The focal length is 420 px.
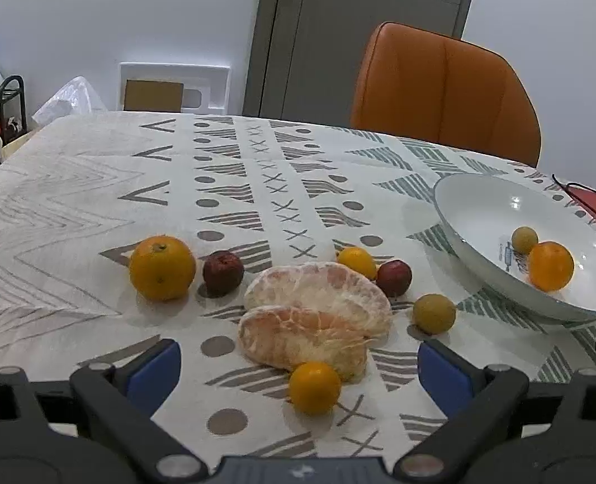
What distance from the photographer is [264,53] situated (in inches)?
61.70

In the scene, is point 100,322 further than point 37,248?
No

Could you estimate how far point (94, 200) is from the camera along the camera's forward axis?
305 mm

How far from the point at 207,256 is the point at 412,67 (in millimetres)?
650

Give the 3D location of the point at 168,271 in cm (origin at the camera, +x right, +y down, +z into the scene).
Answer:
(-7.2, 1.7, 22.5)

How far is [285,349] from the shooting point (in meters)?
0.211

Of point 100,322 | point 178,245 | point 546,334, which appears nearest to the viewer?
point 100,322

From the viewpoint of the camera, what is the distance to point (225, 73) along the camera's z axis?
157.5cm

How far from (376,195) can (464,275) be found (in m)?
0.118

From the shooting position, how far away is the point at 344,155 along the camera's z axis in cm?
46.4

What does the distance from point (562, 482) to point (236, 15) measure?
1722 millimetres

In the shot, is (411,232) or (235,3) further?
(235,3)

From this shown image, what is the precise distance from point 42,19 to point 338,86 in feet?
4.324

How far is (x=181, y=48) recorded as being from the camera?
4.943 ft

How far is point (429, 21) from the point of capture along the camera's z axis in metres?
1.559

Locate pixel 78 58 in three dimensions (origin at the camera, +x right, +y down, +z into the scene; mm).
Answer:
(-914, -766, 1435)

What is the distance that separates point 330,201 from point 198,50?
145.0 centimetres

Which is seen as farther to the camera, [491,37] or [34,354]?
[491,37]

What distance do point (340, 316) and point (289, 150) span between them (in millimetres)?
259

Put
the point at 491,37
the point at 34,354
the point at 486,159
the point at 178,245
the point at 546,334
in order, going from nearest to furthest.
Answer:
the point at 34,354 → the point at 178,245 → the point at 546,334 → the point at 486,159 → the point at 491,37

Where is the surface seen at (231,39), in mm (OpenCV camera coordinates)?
(-267, -813, 1519)

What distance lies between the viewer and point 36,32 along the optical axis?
132.4 cm

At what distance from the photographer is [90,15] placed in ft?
4.420
